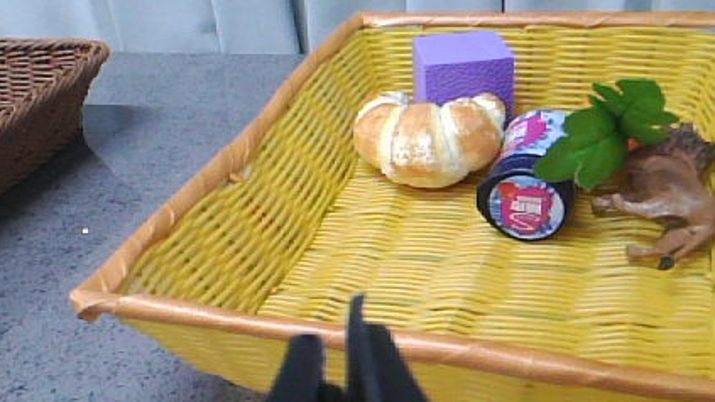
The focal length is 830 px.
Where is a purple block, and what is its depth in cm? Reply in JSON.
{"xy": [469, 63], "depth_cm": 52.9}
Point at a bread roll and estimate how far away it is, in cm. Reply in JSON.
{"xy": [426, 144], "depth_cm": 49.7}
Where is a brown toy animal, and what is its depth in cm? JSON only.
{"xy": [663, 190], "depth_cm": 44.6}
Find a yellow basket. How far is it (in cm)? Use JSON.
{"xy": [687, 358], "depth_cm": 36.8}
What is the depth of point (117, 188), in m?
0.587
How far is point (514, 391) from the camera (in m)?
0.300
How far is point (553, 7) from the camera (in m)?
0.730
